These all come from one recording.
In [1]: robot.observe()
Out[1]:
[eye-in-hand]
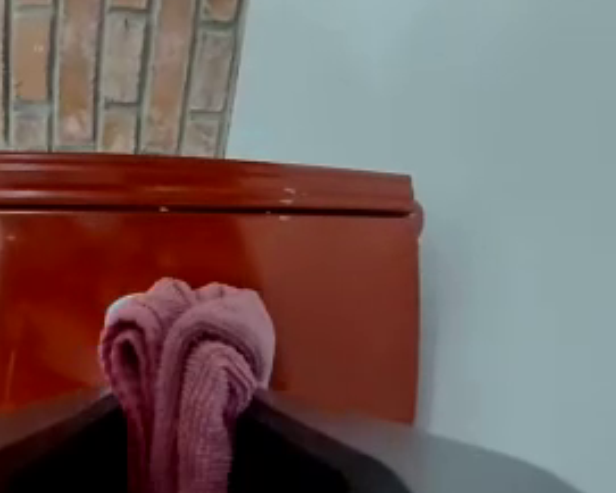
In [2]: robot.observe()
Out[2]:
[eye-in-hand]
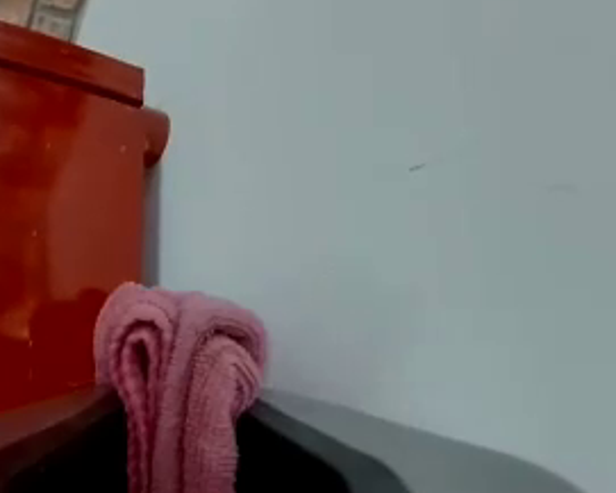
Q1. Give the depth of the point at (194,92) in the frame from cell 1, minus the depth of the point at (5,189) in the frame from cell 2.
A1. 0.33 m

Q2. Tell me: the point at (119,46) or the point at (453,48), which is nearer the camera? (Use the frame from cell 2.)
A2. the point at (453,48)

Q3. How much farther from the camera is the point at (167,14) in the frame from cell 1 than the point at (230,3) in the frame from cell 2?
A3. 0.21 m

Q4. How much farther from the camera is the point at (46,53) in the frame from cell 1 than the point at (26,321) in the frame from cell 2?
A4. 0.20 m

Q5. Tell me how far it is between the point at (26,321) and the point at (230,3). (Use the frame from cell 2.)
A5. 0.17 m

